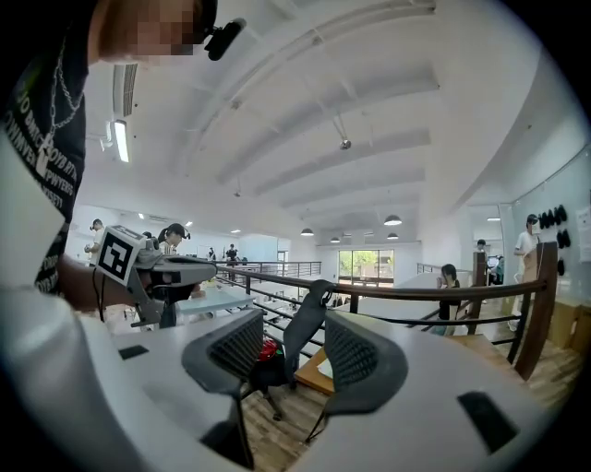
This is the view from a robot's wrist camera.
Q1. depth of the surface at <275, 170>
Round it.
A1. 374 cm.

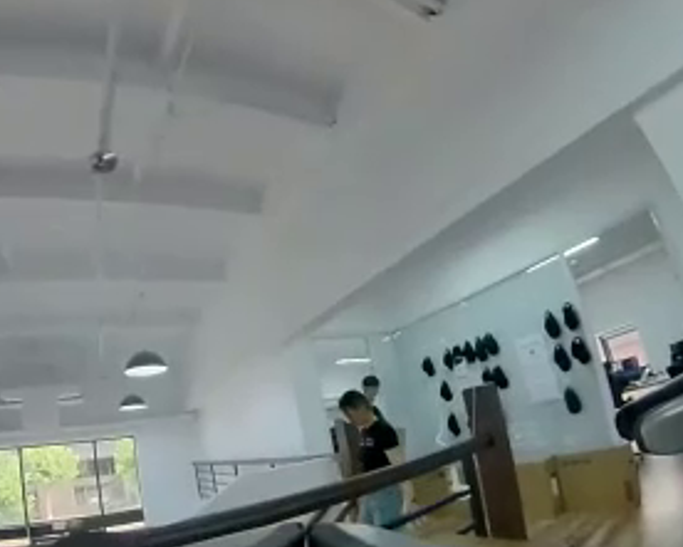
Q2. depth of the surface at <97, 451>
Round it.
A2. 494 cm.

